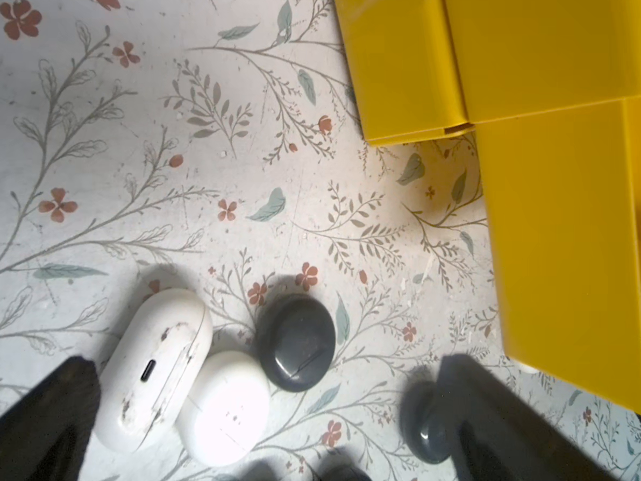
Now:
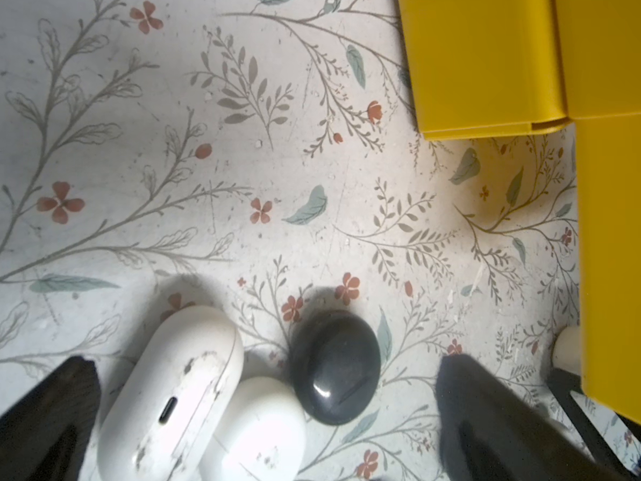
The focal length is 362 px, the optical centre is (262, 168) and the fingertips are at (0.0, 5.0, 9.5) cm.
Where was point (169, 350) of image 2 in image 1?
[148, 321]
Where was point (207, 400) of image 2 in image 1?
[181, 363]
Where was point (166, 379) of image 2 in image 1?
[146, 344]
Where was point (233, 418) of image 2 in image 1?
[205, 382]
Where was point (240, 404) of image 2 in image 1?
[211, 371]
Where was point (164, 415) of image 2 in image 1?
[145, 374]
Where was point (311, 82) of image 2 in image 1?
[268, 101]
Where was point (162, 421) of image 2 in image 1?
[143, 379]
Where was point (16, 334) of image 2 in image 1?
[22, 313]
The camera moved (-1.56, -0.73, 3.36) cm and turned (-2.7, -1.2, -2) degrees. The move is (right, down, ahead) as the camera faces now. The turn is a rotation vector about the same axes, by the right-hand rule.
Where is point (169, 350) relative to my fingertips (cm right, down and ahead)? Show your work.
Match in image 1: (148, 321)
Lens distortion: small
Corrected for the turn = (148, 321) rotated by (2.7, 1.2, 2) degrees = (153, 297)
Parallax in y = 297 - 350 = -53 px
Pixels from centre = 297 - 168 = 129 px
Depth = (focal length · move down - pixels from centre · move ahead) / parallax = (362 · (-0.73) - 129 · 3.36) / (-53) = (-264.26 - 433.44) / (-53) = -697.7 / (-53) = 13.2 cm
Right of the camera ≈ -3.4 cm
Down from the camera ≈ 6.2 cm
Offset = (right, down, depth) - fingertips = (-3.4, 6.2, 13.2) - (0.0, 5.0, 9.5) = (-3.4, 1.2, 3.7) cm
Would the fingertips close on that exact spot? no
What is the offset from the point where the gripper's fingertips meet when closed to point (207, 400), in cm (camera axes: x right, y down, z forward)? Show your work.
Match in image 1: (181, 363)
Lens distortion: small
Corrected for the turn = (181, 363) rotated by (2.7, 1.2, 2) degrees = (184, 338)
Parallax in y = 338 - 400 = -62 px
Pixels from centre = 338 - 168 = 170 px
Depth = (focal length · move down - pixels from centre · move ahead) / parallax = (362 · (-0.73) - 170 · 3.36) / (-62) = (-264.26 - 571.2) / (-62) = -835.46 / (-62) = 13.5 cm
Right of the camera ≈ -2.0 cm
Down from the camera ≈ 8.1 cm
Offset = (right, down, depth) - fingertips = (-2.0, 8.1, 13.5) - (0.0, 5.0, 9.5) = (-2.0, 3.1, 4.0) cm
Would the fingertips close on that exact spot? no
